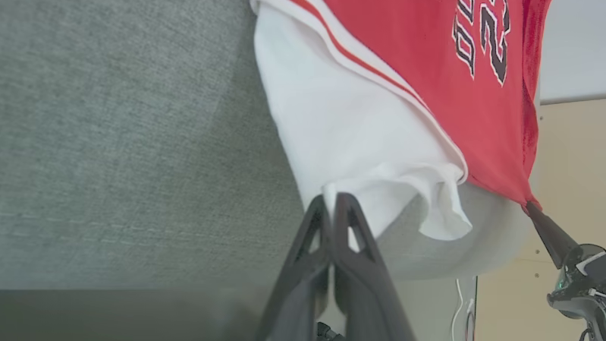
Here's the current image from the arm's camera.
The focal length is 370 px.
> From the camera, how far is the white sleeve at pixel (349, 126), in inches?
5.8 inches.
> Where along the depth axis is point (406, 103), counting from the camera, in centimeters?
17.7 centimeters.
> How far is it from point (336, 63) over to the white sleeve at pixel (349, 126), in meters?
0.026 meters.
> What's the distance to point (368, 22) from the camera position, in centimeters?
16.9 centimeters.
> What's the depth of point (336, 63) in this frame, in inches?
5.9 inches.
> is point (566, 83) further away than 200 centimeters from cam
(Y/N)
N.
